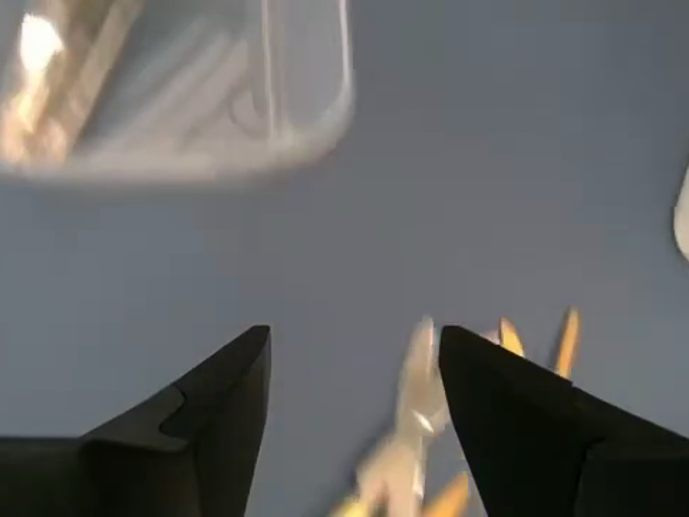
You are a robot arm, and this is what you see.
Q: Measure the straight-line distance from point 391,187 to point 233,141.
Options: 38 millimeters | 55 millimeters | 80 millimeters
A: 80 millimeters
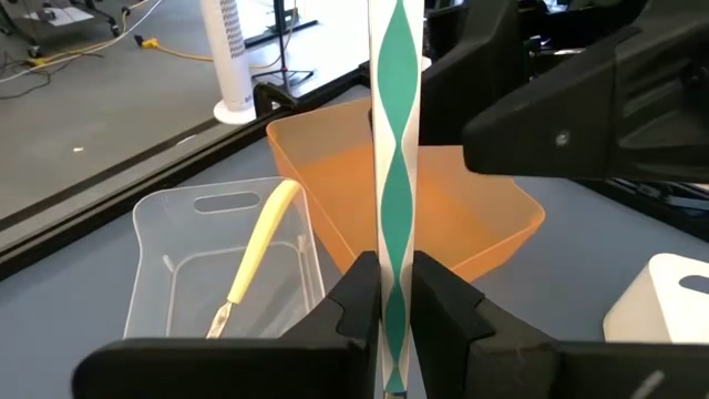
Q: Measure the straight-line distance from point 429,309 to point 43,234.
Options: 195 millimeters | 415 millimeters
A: 415 millimeters
